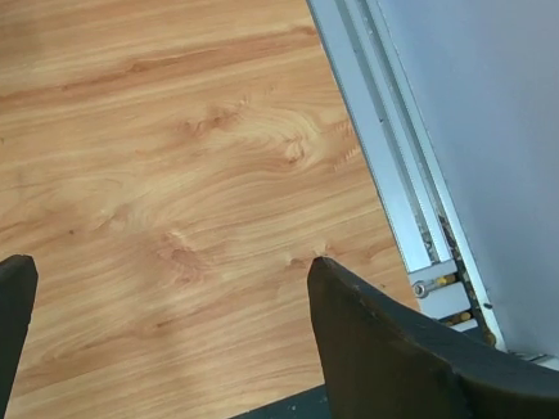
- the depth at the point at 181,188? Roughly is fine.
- Close to 39 cm.
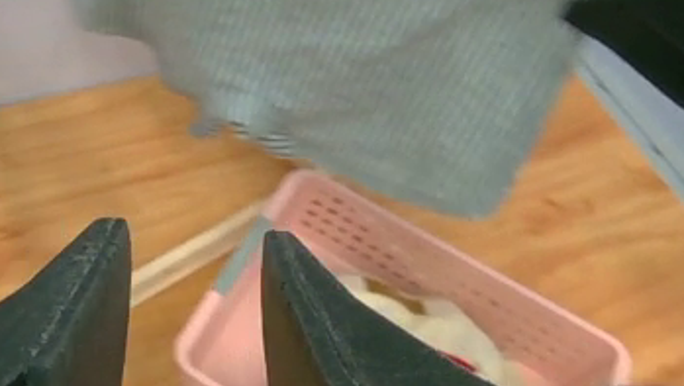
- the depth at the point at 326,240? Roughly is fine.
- Close to 76 cm.
